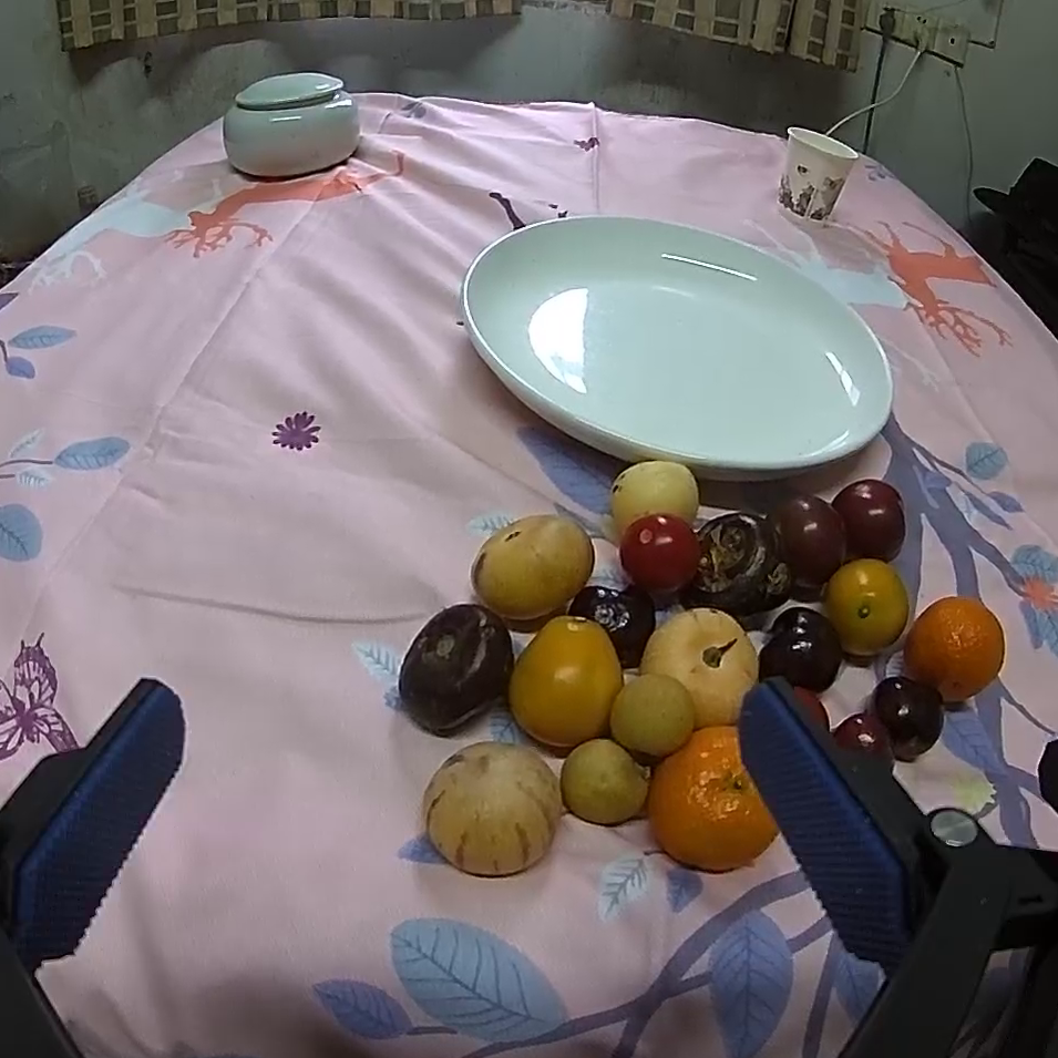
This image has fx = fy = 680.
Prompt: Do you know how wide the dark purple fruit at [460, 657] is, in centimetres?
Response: I'd say 4.5 cm.

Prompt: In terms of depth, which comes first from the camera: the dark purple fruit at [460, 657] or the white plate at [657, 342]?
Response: The dark purple fruit, it seems.

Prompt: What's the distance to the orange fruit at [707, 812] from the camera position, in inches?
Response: It's 6.8 in away.

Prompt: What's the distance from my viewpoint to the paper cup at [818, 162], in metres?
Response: I'd say 0.504 m.

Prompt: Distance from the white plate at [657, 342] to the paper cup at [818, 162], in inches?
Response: 12.4 in

